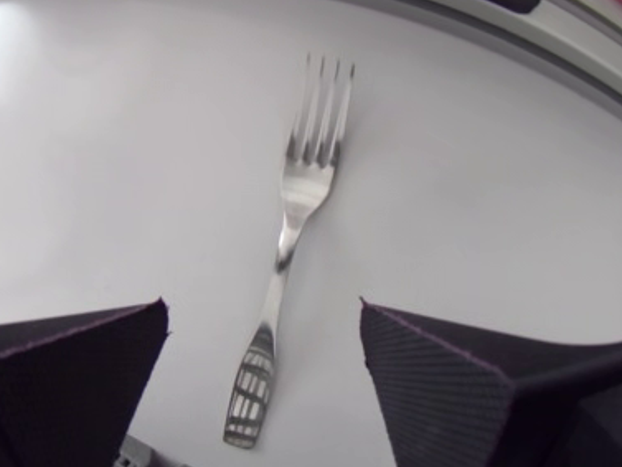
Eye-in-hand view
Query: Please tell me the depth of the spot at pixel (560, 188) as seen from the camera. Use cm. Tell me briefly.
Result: The depth of the spot at pixel (560, 188) is 15.5 centimetres.
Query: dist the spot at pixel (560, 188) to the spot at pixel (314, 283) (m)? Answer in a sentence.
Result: Taking depth into account, the spot at pixel (560, 188) and the spot at pixel (314, 283) are 0.130 metres apart.
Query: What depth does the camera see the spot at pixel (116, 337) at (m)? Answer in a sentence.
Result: The spot at pixel (116, 337) has a depth from the camera of 0.072 metres.
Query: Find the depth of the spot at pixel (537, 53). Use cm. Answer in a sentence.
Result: From the lens, the spot at pixel (537, 53) is about 13.3 centimetres away.
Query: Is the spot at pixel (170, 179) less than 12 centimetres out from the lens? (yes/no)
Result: no
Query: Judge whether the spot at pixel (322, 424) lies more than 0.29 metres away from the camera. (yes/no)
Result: no
